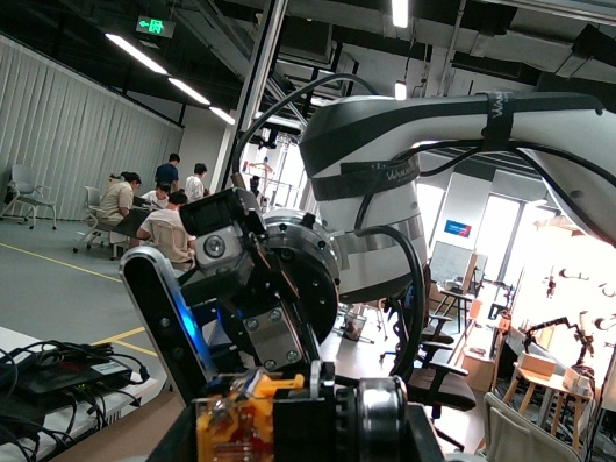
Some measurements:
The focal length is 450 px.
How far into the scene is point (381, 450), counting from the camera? Its depth is about 13.2 centimeters.
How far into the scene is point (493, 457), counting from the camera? Its depth is about 149.2 centimeters.
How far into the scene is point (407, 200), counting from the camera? Its depth is about 35.4 centimeters.
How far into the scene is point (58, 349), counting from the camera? Its depth is about 107.8 centimeters.
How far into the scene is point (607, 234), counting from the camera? Its depth is about 35.1 centimeters.
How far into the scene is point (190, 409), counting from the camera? Its depth is about 15.0 centimeters.
